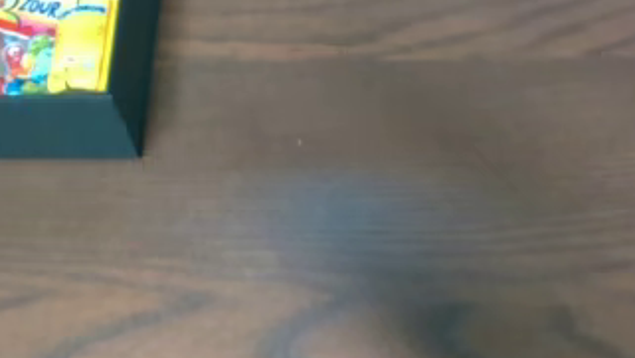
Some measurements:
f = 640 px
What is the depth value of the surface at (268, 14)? In this image, the depth of the surface at (268, 14) is roughly 50.3 centimetres.
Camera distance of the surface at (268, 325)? From where the picture was taken, the surface at (268, 325) is about 39.1 centimetres away.
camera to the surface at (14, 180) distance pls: The distance between the lens and the surface at (14, 180) is 43.1 centimetres.
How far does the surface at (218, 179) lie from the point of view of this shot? From the viewpoint of this photo, the surface at (218, 179) is 43.7 centimetres away.
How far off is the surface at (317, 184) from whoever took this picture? Measured from the camera, the surface at (317, 184) is 43.7 centimetres away.
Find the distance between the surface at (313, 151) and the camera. The surface at (313, 151) lies at roughly 44.9 centimetres from the camera.
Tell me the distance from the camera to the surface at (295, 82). From where the picture was taken, the surface at (295, 82) is about 47.5 centimetres away.
